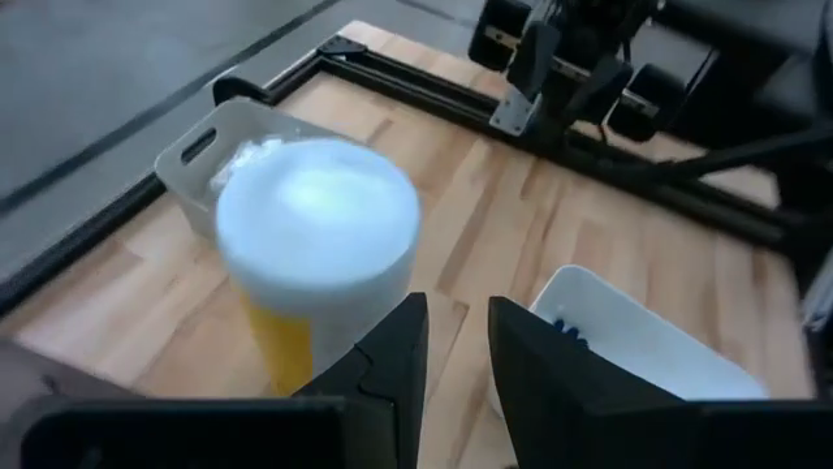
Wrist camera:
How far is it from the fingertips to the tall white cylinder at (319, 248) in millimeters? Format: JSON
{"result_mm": 109}
